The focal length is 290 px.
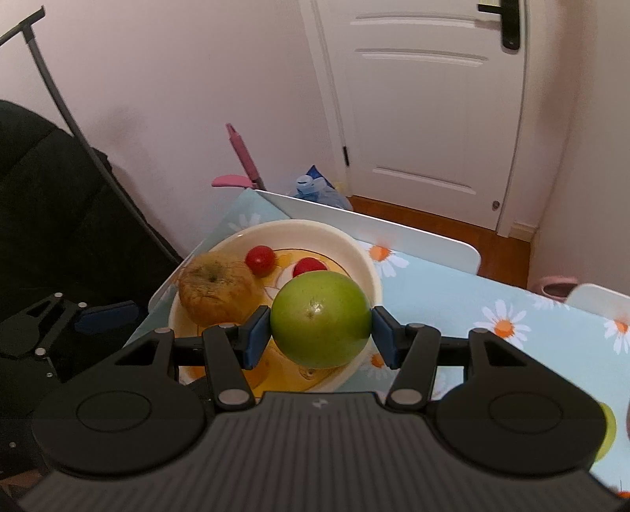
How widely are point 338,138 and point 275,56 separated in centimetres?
52.4

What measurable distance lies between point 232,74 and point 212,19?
0.200 m

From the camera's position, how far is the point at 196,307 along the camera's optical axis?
0.740ft

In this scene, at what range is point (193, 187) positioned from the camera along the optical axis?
0.799 m

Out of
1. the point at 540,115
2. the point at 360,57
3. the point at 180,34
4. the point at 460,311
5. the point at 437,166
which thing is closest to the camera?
the point at 460,311

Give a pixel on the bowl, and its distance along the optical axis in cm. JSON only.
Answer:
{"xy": [354, 244], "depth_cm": 27.4}

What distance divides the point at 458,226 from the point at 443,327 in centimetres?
119.2

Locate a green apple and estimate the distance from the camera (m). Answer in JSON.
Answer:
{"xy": [321, 319], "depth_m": 0.118}

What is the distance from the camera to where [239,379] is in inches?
2.56

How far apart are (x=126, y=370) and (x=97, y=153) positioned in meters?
0.620

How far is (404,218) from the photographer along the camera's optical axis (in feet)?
4.545

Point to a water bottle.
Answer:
(315, 189)

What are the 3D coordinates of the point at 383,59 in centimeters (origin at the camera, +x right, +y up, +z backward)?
(24.3, 67.9, -92.4)

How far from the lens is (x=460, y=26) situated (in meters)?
0.679

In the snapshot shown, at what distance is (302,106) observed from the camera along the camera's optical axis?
1.100 metres

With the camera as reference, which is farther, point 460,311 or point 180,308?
point 180,308

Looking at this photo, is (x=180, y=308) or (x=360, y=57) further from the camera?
(x=360, y=57)

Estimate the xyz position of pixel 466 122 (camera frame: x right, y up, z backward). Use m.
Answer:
(0.550, 0.443, -0.928)

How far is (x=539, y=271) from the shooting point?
86.5 centimetres

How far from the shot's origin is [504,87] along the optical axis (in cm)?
74.3
